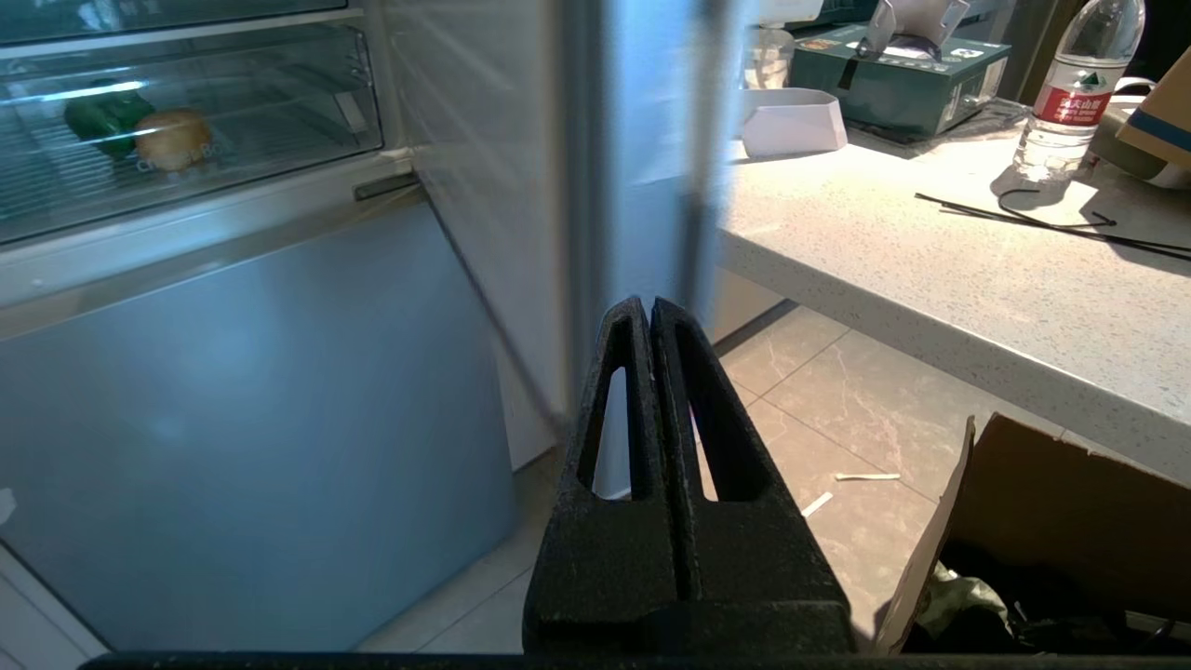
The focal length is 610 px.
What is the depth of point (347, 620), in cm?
104.4
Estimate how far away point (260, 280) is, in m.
0.690
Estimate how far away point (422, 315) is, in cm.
86.5
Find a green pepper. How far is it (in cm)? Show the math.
Location: (105, 114)
Edge pixels: (92, 141), (120, 91)
Size in the image = sqrt((120 - 92)**2 + (141 - 91)**2) = 57 px
Actual size ~ 5.8 cm
Depth = focal length * actual size / size in the image = 610 * 5.8 / 57 = 62.1 cm
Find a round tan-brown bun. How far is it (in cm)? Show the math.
Location: (171, 145)
Edge pixels: (168, 110), (179, 170)
Size in the image = sqrt((179 - 168)**2 + (170 - 110)**2) = 61 px
Actual size ~ 6.6 cm
Depth = focal length * actual size / size in the image = 610 * 6.6 / 61 = 66.0 cm
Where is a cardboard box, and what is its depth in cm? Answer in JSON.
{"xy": [907, 94], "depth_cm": 75.3}
